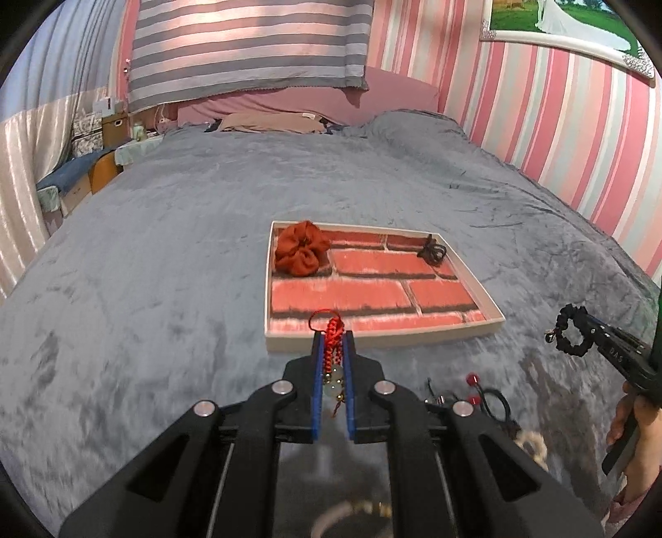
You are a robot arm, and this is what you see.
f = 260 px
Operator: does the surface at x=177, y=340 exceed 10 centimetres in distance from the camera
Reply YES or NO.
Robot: YES.
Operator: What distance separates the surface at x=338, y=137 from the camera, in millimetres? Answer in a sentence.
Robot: The distance between the lens and the surface at x=338, y=137 is 1318 millimetres.
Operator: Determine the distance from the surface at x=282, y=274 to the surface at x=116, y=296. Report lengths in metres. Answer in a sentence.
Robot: In the real scene, the surface at x=282, y=274 and the surface at x=116, y=296 are separated by 0.261 metres, point to point.
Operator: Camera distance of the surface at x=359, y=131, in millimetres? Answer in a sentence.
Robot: The range from the camera to the surface at x=359, y=131 is 1492 millimetres.
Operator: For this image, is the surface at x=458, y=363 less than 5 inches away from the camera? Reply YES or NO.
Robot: NO.
